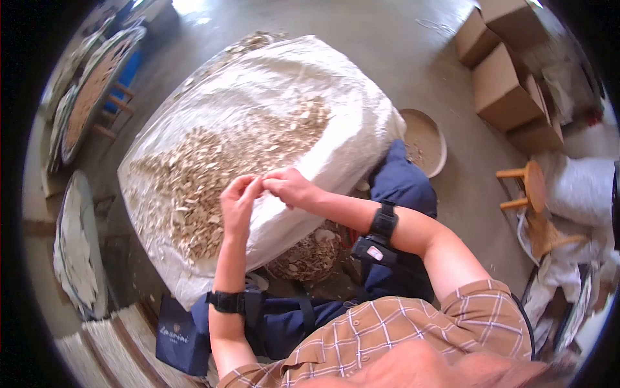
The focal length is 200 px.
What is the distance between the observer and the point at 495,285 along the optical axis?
0.157 m

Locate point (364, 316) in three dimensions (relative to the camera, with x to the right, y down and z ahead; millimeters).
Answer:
(62, 170, 269)

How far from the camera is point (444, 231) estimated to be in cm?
26.9

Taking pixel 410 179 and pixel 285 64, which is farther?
pixel 285 64

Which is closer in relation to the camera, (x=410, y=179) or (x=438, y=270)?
(x=438, y=270)

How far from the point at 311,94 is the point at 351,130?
14.5 centimetres

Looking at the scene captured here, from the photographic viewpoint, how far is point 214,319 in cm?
25.7

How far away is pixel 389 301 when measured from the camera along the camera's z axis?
0.260 m

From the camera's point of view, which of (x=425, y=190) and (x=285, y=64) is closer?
(x=425, y=190)

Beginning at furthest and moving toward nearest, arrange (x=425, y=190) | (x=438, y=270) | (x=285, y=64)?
(x=285, y=64) > (x=425, y=190) > (x=438, y=270)

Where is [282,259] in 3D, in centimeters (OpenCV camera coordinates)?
(-14.8, 19.1, 67.9)

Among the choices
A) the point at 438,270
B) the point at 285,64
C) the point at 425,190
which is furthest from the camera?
the point at 285,64

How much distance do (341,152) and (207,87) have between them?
1.512 ft

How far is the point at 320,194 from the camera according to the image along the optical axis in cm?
30.6

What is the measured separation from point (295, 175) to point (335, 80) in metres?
0.314

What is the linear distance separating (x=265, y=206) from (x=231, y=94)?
33.2 cm

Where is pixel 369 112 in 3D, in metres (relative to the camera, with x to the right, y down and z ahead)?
(0.110, -0.225, 0.435)

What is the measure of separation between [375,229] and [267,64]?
519 millimetres

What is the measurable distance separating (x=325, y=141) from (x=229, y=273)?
0.337 meters

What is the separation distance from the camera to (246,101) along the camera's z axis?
0.445m

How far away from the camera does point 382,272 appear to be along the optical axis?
1.322 feet

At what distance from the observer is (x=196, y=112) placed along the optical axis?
1.462ft

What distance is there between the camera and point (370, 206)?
0.995 feet
